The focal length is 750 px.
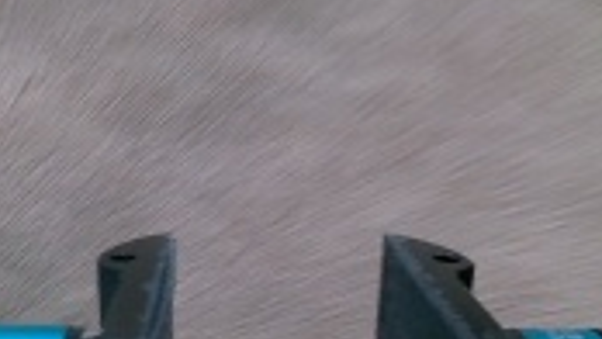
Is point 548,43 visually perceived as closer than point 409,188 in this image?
No

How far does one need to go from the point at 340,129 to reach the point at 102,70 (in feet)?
0.25

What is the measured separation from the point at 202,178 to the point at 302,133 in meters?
0.03

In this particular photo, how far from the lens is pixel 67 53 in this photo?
23.5cm

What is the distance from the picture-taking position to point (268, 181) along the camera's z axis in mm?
202

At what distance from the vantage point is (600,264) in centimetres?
18.6

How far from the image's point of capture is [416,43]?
0.23m

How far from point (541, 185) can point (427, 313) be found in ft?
0.39

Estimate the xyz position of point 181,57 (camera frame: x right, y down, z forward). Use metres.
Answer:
(-0.037, -0.034, 0.233)

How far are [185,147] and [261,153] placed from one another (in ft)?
0.07

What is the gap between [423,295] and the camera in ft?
0.30

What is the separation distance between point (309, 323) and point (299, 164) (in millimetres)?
48

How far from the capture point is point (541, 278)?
183mm

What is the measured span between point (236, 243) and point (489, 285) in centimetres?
6.1

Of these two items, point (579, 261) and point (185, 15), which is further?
point (185, 15)

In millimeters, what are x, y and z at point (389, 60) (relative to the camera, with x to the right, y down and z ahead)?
(25, -31, 231)

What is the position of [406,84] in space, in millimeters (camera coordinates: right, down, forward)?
(29, -23, 224)

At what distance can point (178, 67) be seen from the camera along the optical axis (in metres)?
0.23

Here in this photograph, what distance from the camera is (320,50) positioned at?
0.769 feet

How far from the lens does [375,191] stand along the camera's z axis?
7.87 inches
